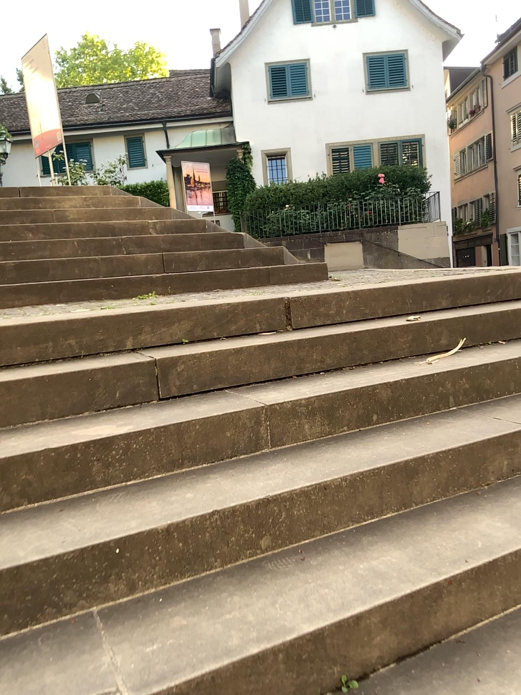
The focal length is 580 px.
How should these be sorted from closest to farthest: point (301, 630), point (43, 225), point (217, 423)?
point (301, 630) < point (217, 423) < point (43, 225)

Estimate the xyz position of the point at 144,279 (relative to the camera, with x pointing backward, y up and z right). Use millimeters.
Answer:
(-3855, 402, -770)

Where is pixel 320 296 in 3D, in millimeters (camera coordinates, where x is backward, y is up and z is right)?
(-2691, 204, 283)

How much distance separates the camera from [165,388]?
2.01 m

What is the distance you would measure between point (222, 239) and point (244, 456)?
3.20m

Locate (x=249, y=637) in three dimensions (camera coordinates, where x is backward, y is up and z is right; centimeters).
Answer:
(-110, -57, -2)

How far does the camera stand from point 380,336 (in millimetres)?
2428

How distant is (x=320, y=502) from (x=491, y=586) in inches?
17.4

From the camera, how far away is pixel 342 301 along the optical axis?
2680 mm

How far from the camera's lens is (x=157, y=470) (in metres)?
1.66

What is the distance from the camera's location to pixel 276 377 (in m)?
2.19

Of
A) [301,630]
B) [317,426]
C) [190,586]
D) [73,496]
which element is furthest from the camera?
[317,426]

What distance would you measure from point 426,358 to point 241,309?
31.1 inches

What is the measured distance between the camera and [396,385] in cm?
206

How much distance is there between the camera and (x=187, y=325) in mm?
2330

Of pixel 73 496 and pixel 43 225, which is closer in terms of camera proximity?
pixel 73 496

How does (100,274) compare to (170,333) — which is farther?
(100,274)

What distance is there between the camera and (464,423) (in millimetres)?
1951

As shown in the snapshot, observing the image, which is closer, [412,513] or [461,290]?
[412,513]

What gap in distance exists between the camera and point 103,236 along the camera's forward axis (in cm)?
445

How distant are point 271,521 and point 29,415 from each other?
2.77ft

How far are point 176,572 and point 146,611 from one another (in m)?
0.13

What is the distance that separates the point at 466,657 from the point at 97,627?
2.56 feet
